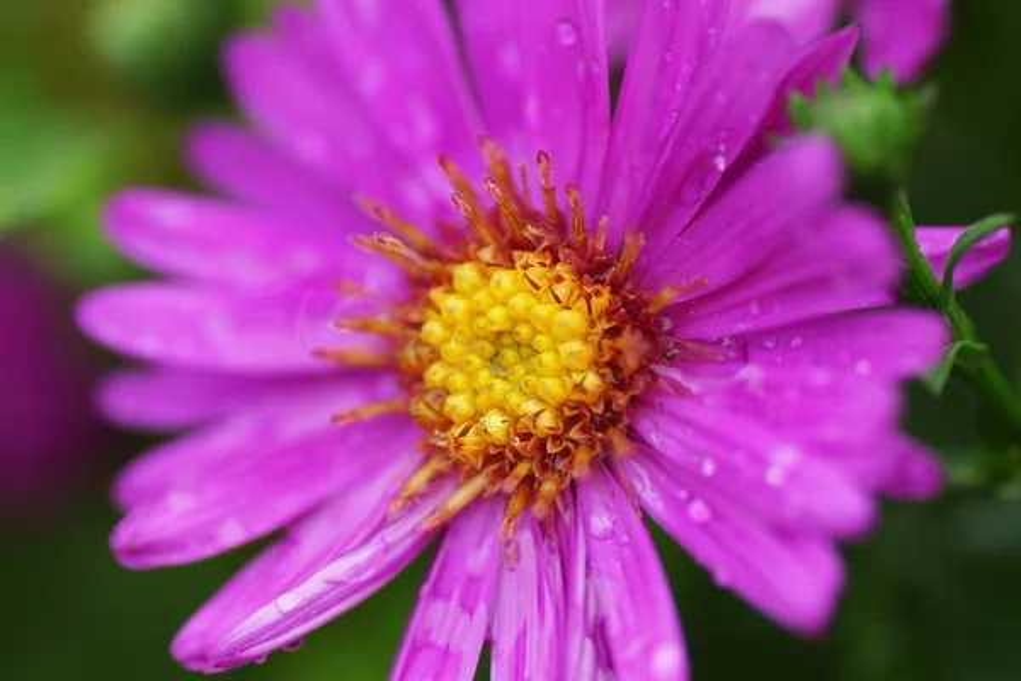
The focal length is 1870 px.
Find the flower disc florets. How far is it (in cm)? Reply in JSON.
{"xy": [518, 341], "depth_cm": 6.3}
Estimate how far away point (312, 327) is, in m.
0.068
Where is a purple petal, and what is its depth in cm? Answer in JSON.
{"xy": [228, 326], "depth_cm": 6.8}
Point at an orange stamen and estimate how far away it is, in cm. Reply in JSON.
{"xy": [395, 223], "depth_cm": 6.5}
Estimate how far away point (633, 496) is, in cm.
5.8
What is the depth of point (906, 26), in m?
0.060
